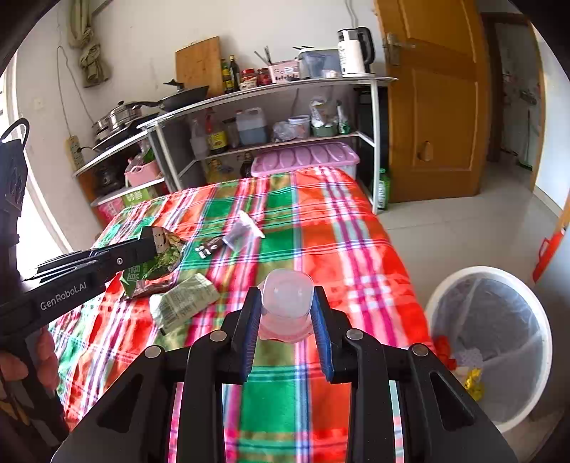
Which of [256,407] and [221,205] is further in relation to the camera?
[221,205]

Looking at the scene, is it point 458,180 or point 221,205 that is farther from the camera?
point 458,180

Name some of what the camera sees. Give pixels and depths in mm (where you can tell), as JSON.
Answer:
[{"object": "wrapper", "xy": [156, 265], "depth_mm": 144}, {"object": "white bin", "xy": [491, 341]}, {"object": "clear plastic cup", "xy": [287, 302]}, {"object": "pale green packet", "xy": [181, 300], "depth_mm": 211}]

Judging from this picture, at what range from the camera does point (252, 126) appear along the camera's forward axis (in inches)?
42.78

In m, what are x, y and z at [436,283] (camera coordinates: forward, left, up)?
(0.738, -0.636, -0.180)

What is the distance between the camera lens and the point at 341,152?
105.1cm

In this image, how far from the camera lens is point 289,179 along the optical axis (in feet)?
1.32

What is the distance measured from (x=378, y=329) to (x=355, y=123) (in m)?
1.28

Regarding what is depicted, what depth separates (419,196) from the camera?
1130 mm

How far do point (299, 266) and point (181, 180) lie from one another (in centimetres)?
103.1

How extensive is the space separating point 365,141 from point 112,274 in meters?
1.23

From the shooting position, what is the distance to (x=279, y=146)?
1.22 meters

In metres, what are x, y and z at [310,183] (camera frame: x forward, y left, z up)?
(0.384, -0.048, 0.102)

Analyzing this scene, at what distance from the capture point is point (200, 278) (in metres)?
0.24

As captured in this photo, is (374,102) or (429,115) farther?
(429,115)

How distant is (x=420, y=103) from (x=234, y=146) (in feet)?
3.53

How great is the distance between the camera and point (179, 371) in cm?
6.2

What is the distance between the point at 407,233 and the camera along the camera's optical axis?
98.2 centimetres
